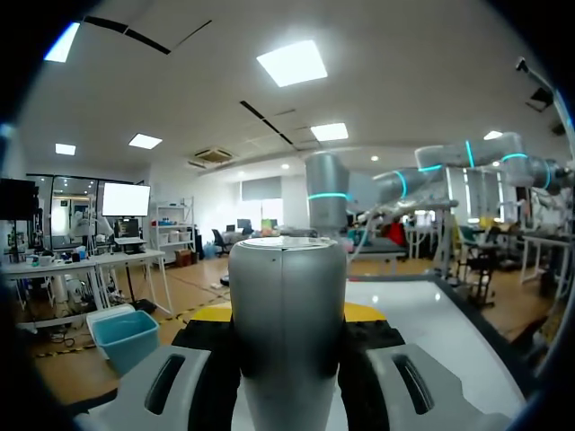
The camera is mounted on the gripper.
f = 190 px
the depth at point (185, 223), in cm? 449.4 centimeters
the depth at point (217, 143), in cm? 335.0 centimeters
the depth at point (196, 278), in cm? 304.4 centimeters
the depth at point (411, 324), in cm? 35.3 centimeters
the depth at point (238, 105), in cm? 218.6 centimeters
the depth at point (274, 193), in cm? 533.1 centimeters
